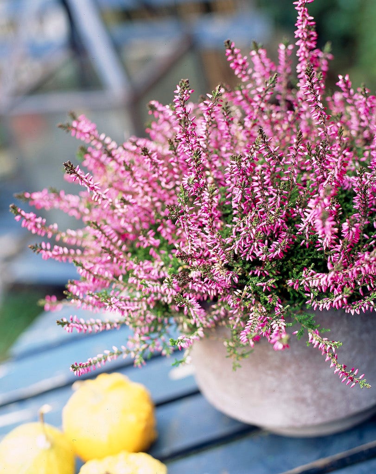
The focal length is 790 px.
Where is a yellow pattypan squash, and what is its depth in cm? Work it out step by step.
Location: (110, 416)
Edge pixels: (63, 424), (153, 411)
Span in the image = sqrt((153 - 63)**2 + (424 - 411)**2) = 91 px
Actual span ~ 8.0 cm
Depth = focal length * actual span / span in the image = 790 * 8.0 / 91 = 69.5 cm
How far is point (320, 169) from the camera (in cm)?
56.1
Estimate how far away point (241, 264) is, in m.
0.583
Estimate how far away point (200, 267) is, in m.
0.579
